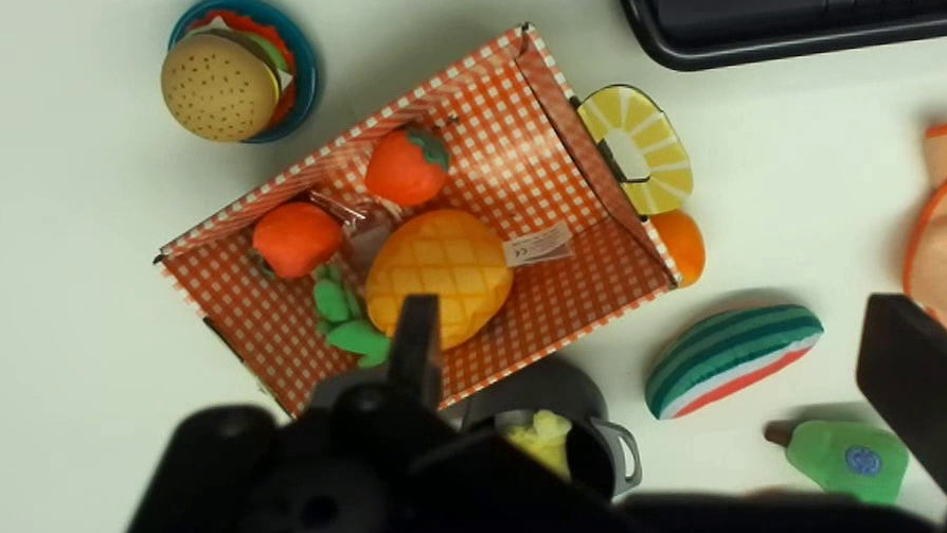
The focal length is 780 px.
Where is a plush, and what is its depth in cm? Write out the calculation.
Position in the image: (439, 261)
Edges: (391, 234), (482, 326)
Size in pixels = √((482 - 391)² + (326 - 234)²) = 129 px
Real size ≈ 8.2 cm
Depth = focal length × real size / size in pixels = 780 × 8.2 / 129 = 49.6 cm
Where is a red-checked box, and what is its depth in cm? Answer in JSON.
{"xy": [586, 288], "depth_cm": 49.2}
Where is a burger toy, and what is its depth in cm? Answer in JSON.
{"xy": [221, 86], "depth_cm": 45.2}
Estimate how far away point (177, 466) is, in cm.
10.0
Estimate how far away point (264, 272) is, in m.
0.518
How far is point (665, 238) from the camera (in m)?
0.510
